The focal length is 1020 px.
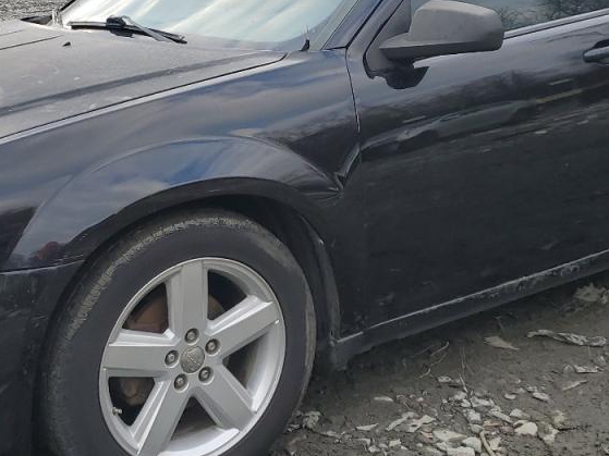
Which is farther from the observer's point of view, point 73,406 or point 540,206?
point 540,206

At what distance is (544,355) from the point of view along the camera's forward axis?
3.66m

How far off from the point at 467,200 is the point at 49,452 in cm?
144

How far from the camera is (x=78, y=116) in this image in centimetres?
258

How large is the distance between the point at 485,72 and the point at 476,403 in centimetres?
105

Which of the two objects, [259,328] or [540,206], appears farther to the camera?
[540,206]

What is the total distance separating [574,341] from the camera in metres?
3.76

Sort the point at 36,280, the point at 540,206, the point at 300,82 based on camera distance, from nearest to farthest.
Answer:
the point at 36,280 < the point at 300,82 < the point at 540,206

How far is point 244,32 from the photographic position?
3.15m

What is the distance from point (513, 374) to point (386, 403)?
484 mm

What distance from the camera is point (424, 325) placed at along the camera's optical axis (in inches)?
127

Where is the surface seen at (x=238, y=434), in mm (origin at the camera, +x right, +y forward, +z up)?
(-184, 2833, -566)

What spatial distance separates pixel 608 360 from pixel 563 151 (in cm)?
78

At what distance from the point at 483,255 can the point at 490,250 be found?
3cm

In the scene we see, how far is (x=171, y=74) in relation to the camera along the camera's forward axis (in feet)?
9.33

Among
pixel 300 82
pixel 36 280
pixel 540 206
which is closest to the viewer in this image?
pixel 36 280

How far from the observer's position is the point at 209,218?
2664 mm

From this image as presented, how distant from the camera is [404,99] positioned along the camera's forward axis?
118 inches

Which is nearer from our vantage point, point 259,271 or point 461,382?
point 259,271

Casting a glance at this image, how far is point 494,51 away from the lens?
3.15m

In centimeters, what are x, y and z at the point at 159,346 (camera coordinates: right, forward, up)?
(-37, 263, -30)

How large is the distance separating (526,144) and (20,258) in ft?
5.47

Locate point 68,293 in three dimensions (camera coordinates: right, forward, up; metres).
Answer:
(-0.58, 2.49, -0.16)
